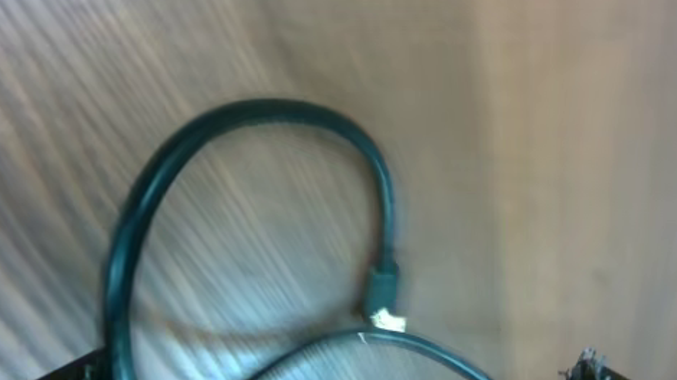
Check which of point x=26, y=282 and point x=610, y=343 is farther from the camera.
point x=610, y=343
Quick one: depth of point x=262, y=164, in cm?
13.5 centimeters
Is point x=611, y=66 farther from the camera than point x=200, y=277? Reply YES or NO.
YES
Could you check which is nearer to the camera, point x=614, y=351 or point x=313, y=225?
point x=313, y=225
How distant is point x=200, y=277 from point x=26, y=282, in cm?
4.2 centimeters
What's the length of the vector from point x=614, y=351 to point x=610, y=343, in cm?
2.0 centimeters
